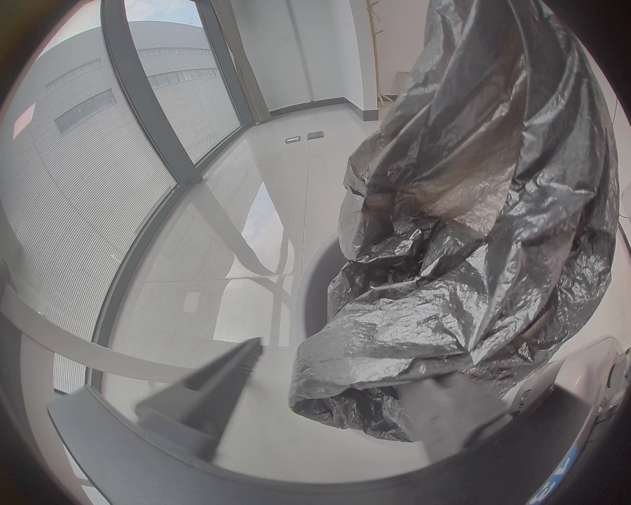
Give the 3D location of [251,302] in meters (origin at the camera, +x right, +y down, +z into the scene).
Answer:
(-0.170, 0.130, 0.417)

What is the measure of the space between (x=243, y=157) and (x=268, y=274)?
105.4 cm

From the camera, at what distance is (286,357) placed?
0.326 meters

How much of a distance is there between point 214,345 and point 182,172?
118.2 cm

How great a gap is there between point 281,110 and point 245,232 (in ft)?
7.789

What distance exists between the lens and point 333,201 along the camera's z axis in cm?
59.2

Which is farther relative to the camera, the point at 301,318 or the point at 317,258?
the point at 317,258

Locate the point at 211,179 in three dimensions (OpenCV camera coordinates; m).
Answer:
(-0.722, -0.503, 0.991)

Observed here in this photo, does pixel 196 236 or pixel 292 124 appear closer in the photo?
pixel 196 236

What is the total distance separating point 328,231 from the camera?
1.672 feet

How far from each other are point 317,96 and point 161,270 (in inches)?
102.70

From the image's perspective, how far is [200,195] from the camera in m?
0.869

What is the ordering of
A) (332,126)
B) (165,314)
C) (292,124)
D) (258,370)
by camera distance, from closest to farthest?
(258,370)
(165,314)
(332,126)
(292,124)

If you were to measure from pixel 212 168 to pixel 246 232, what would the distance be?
98.2cm

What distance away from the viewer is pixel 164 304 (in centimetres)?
45.8

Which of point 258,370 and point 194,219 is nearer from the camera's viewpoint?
point 258,370

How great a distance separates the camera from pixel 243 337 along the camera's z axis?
366mm

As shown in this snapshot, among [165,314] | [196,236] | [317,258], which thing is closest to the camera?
[317,258]

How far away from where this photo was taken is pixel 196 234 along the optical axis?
2.114 ft

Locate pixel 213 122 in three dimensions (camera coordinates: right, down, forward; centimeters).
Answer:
(-105.0, -132.6, 128.9)

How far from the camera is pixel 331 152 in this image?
2.766 feet

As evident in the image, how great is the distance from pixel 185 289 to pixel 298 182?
608 mm

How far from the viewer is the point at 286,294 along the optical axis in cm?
41.5
